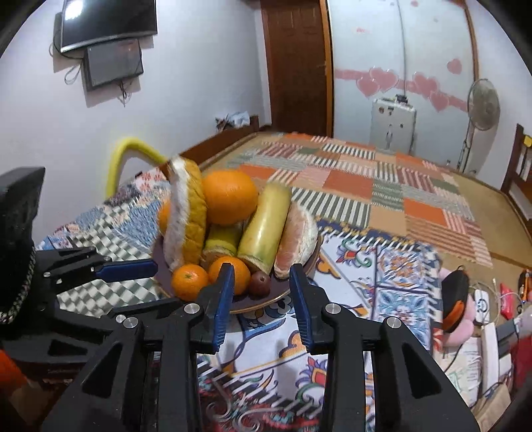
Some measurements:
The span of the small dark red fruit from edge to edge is 18 mm.
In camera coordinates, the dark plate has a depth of 156 mm.
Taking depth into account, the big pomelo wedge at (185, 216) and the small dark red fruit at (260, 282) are 84 mm apart.
